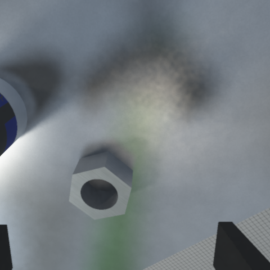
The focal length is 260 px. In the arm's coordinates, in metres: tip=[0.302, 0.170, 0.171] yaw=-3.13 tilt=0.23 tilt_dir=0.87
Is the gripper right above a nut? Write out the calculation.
Nut: pixel (95, 197)
Going straight down, the gripper lands at: (126, 153)
Offset right in the picture: about -0.020 m
Offset up in the picture: about -0.033 m
Picture right, in the arm's axes = (cos(yaw), sin(yaw)) = (cos(-3.13), sin(-3.13)) = (-1.000, -0.012)
Picture up, in the arm's axes = (-sin(yaw), cos(yaw)) = (0.012, -1.000)
Move = offset right * picture right + offset up * picture up = -0.020 * (-1.000, -0.012) + (-0.033) * (0.012, -1.000) = (0.020, 0.033) m
New position = tip + move = (0.302, 0.170) + (0.020, 0.033) = (0.322, 0.203) m
Distance to move = sqrt(0.020^2 + 0.033^2) = 0.039 m
Lined up (within 0.02 m)? 0.039 >= 0.02, so no
